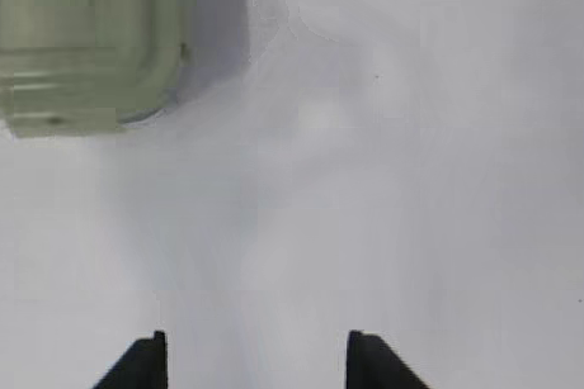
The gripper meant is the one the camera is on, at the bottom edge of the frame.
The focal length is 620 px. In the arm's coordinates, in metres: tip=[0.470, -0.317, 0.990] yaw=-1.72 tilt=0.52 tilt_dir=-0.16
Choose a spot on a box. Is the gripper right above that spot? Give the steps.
Box: at (62, 41)
Spot straight below the gripper: (243, 335)
Gap right in the image ≈ -0.074 m
Gap up in the image ≈ 0.123 m
Image right, in the arm's axes = (cos(yaw), sin(yaw)) = (cos(-1.72), sin(-1.72)) = (-0.149, -0.989)
Image up, in the arm's axes = (-sin(yaw), cos(yaw)) = (0.989, -0.149)
Move = gap right · image right + gap up · image up = -0.074 · (-0.149, -0.989) + 0.123 · (0.989, -0.149) = (0.133, 0.055) m
Goal = tip + move = (0.470, -0.317) + (0.133, 0.055) = (0.603, -0.262) m
Length of the move = √(0.133² + 0.055²) = 0.144 m
Lined up (within 0.02 m)? 0.144 ≥ 0.02, so no
